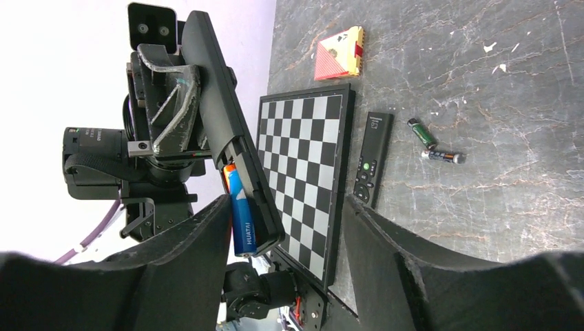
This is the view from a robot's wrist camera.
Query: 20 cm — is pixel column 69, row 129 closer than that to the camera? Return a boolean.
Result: false
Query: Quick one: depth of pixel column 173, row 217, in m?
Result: Somewhere near 0.327 m.
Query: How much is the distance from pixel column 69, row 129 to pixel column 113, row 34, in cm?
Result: It comes to 43.8 cm.
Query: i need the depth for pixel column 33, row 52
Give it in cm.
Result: Roughly 55.4 cm from the viewpoint.
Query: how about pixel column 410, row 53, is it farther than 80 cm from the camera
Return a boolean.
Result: false
